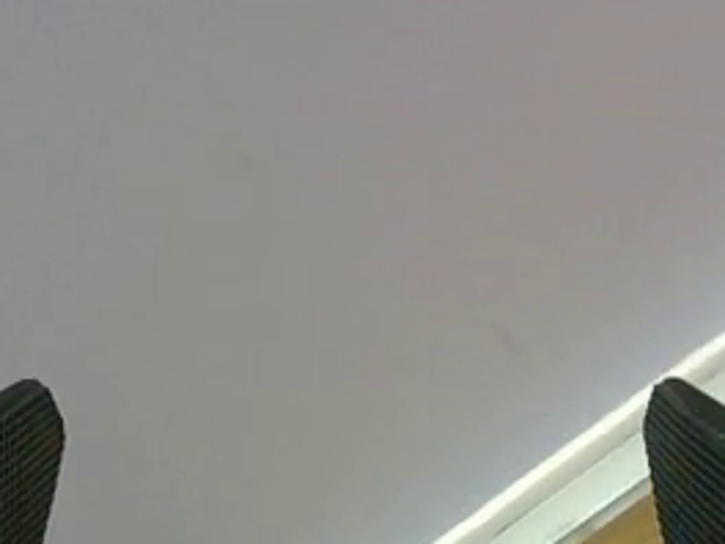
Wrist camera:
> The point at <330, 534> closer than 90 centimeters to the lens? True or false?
True
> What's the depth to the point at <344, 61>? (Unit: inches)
12.8 inches, roughly.
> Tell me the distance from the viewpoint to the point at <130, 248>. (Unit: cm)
Looks like 34.9 centimeters.
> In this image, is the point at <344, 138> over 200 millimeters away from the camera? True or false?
True
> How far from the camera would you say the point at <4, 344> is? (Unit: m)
Close to 0.361 meters.
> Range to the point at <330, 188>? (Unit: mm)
I'd say 352 millimeters.
